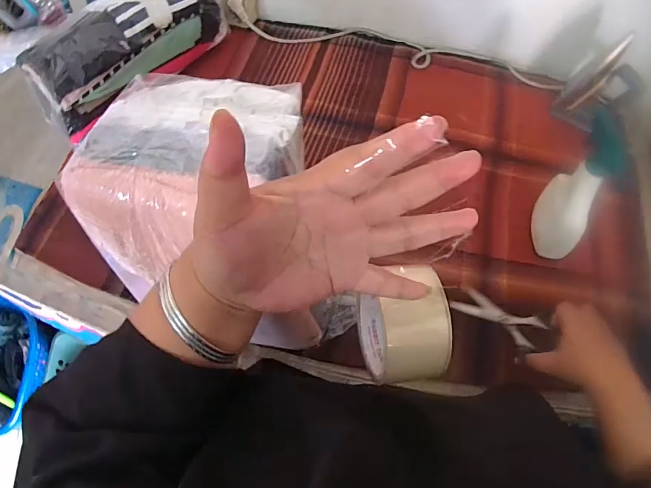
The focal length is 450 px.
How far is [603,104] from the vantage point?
0.698 metres

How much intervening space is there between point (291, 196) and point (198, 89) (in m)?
0.232

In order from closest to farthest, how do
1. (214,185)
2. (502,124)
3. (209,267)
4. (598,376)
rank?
1. (214,185)
2. (209,267)
3. (598,376)
4. (502,124)

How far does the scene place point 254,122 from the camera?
1.113ft

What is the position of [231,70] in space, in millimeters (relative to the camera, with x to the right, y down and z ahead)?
(-186, -319, 791)

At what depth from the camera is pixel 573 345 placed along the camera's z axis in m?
0.409

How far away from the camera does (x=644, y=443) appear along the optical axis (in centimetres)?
30.2

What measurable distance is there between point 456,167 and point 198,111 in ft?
0.769

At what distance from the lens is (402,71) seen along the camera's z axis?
2.535 ft

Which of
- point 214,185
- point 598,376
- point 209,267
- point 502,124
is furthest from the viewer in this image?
point 502,124

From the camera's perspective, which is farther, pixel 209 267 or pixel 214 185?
pixel 209 267

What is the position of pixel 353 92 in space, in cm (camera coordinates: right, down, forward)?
(4.4, -26.3, 75.6)

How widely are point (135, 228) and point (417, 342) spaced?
22.9cm

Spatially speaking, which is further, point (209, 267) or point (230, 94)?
point (230, 94)

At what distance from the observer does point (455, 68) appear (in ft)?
2.567

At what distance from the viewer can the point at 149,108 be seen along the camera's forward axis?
373mm

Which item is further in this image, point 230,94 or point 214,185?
point 230,94

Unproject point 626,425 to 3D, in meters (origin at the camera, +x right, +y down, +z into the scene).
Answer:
(0.267, 0.173, 0.322)

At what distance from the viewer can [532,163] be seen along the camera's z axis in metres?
0.682

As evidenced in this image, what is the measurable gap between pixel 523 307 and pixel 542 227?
11.7 centimetres

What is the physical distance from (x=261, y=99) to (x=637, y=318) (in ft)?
1.914

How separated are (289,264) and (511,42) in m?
0.742

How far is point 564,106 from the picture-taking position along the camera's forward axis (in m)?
0.706
